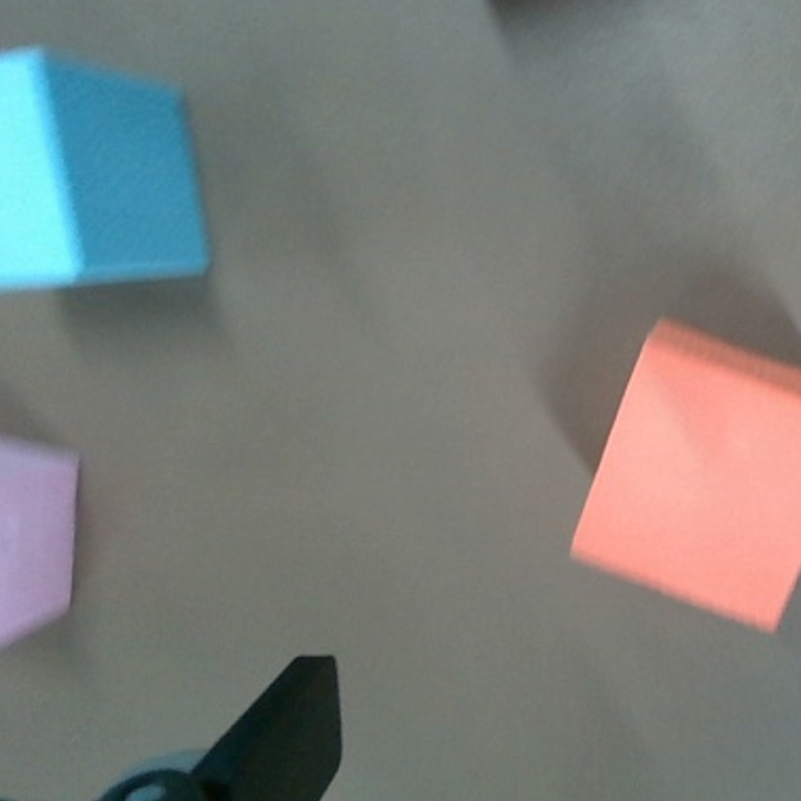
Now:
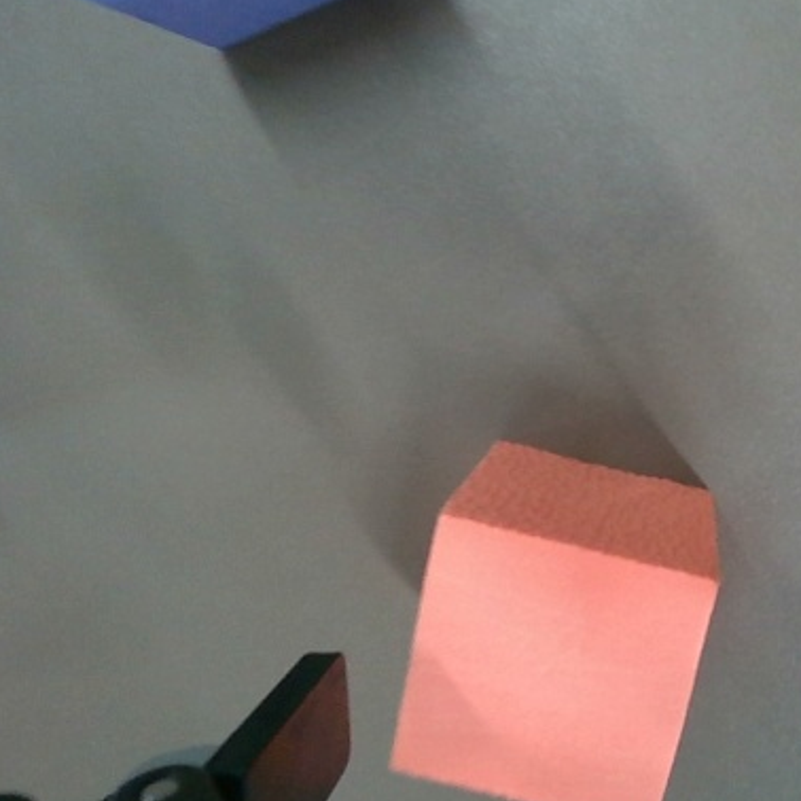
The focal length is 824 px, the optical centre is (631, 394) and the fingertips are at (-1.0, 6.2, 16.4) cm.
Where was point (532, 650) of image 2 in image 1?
[700, 463]
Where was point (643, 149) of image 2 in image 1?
out of view
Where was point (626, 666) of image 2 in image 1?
[774, 483]
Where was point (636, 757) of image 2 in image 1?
[772, 561]
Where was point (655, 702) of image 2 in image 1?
[794, 515]
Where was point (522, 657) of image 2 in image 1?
[690, 469]
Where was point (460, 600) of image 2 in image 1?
[647, 418]
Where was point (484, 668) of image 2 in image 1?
[658, 474]
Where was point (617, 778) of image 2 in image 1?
[754, 577]
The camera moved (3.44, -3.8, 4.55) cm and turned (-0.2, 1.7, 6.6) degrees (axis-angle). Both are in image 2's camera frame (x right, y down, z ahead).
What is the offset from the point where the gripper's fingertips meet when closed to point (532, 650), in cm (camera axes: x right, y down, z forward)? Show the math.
Same point in image 1: (700, 463)
Lens distortion: small
Without the rotation = (700, 463) rotated by (0.2, -1.7, -6.6) degrees = (683, 453)
Shift in y = 453 - 650 = -197 px
Pixels from centre = 453 - 394 = 59 px
Depth = (focal length * move down - pixels from centre * move ahead) / shift = (824 * (-3.8) - 59 * 4.55) / (-197) = (-3131.2 - 268.45) / (-197) = -3399.65 / (-197) = 17.3 cm
Right of the camera = (x - centre x) * depth / focal length = (532 - 631) * 17.3 / 824 = -2.1 cm
Down from the camera = (y - centre y) * depth / focal length = (650 - 394) * 17.3 / 824 = 5.4 cm
From the fingertips = (right, down, depth) - fingertips = (-2.1, 5.4, 17.3) - (-1.0, 6.2, 16.4) = (-1.1, -0.8, 0.9) cm
Between the fingers? maybe
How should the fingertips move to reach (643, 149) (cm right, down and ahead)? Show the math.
Same point in image 1: out of view, so can't triangulate
Depth: about 20.7 cm
Right of the camera = (x - centre x) * depth / focal length = (643 - 631) * 20.7 / 824 = 0.3 cm
Down from the camera = (y - centre y) * depth / focal length = (149 - 394) * 20.7 / 824 = -6.2 cm
From the fingertips = (right, down, depth) - fingertips = (0.3, -6.2, 20.7) - (-1.0, 6.2, 16.4) = (1.3, -12.4, 4.3) cm
Between the fingers? no
